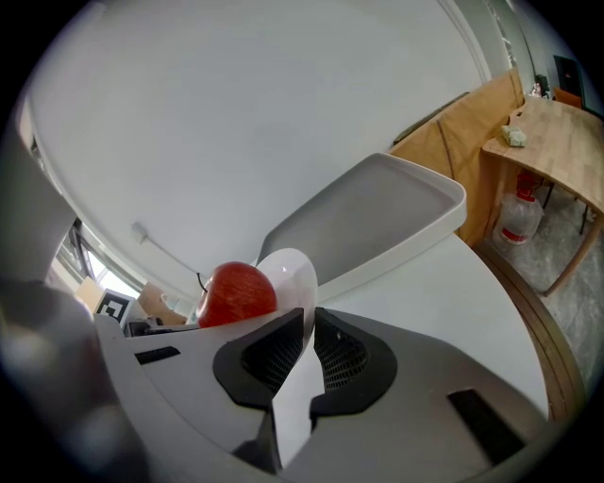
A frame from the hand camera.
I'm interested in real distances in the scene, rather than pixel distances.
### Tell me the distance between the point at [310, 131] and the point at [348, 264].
42.9 cm.

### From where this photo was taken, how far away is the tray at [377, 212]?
21.9 cm.

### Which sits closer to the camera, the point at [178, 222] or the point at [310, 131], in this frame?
The point at [310, 131].

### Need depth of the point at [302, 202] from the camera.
52.6 cm.

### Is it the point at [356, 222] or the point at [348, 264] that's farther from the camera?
The point at [356, 222].

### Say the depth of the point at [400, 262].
14.1 cm.

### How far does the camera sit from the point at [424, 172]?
16.0 cm.

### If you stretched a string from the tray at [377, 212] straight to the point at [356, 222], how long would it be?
4.1 cm.

